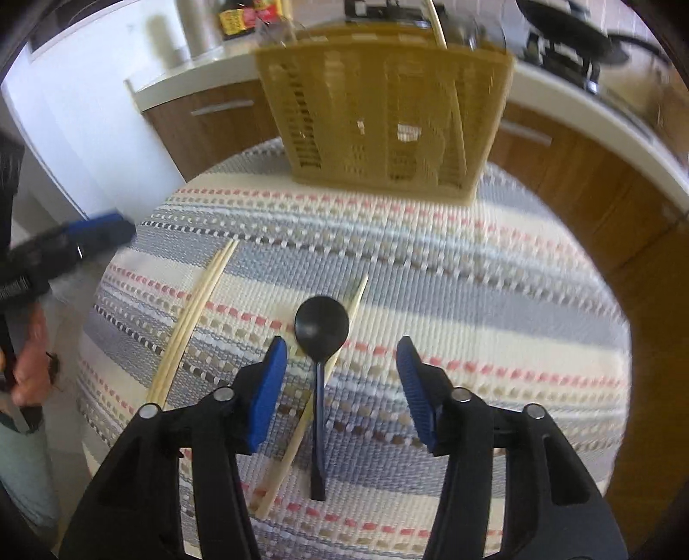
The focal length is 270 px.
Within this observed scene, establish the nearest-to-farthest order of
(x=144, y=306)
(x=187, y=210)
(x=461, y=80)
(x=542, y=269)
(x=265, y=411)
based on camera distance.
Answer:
(x=265, y=411), (x=461, y=80), (x=542, y=269), (x=144, y=306), (x=187, y=210)

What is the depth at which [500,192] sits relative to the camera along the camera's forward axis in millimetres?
230

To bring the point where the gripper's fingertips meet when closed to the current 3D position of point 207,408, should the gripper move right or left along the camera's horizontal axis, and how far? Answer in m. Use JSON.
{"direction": "left", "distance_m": 0.043}

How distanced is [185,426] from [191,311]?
16.8cm

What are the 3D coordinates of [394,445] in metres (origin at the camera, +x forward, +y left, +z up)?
(0.146, -0.033, -0.108)

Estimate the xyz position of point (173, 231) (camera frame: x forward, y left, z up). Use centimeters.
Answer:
(25.3, 19.4, 5.5)

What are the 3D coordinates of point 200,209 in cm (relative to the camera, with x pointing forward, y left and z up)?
(26.2, 16.3, 7.9)

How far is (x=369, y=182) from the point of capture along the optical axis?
9.15 inches

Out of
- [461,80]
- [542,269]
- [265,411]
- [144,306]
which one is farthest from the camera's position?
[144,306]

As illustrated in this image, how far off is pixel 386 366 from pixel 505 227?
0.167m

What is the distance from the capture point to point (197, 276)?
0.724 ft

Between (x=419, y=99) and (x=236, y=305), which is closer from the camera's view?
(x=419, y=99)

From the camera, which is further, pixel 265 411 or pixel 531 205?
pixel 531 205

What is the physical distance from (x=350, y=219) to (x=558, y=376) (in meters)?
0.224

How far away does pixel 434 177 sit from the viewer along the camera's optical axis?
206mm

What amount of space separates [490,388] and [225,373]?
0.194 m

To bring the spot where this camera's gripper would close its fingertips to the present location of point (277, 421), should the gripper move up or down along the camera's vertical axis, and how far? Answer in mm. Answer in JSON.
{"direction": "down", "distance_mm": 62}

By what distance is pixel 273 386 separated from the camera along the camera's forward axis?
0.090m

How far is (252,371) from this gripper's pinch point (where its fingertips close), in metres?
0.054

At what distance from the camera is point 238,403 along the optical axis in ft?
0.235

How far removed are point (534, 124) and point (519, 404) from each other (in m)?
0.371

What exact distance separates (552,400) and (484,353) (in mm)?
76

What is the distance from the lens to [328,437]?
0.502 feet

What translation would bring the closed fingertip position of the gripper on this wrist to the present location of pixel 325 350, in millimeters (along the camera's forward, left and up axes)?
(42, 13, -11)

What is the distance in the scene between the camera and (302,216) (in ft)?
0.783

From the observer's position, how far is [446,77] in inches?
4.78
